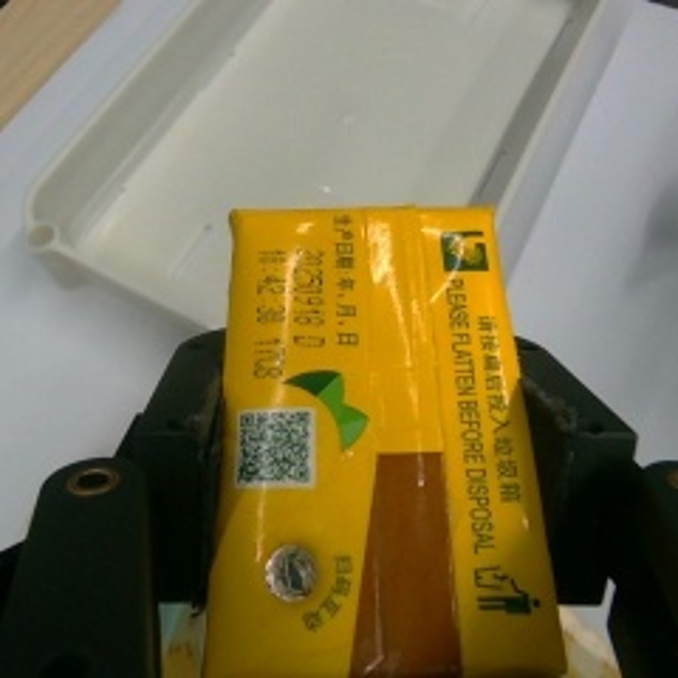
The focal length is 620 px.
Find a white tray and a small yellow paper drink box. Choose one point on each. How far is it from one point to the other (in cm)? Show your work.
White tray: pixel (300, 103), depth ≈ 35.4 cm
Small yellow paper drink box: pixel (382, 572), depth ≈ 7.6 cm
Gap in the image plane ≈ 16.6 cm
Depth gap = 35.4 − 7.6 = 27.8 cm
Distance = √(gap in the image plane² + depth gap²) = √(16.6² + 27.8²) = 32.4 cm
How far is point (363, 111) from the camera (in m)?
0.35
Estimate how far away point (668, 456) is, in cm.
26.9
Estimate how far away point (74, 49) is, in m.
0.41
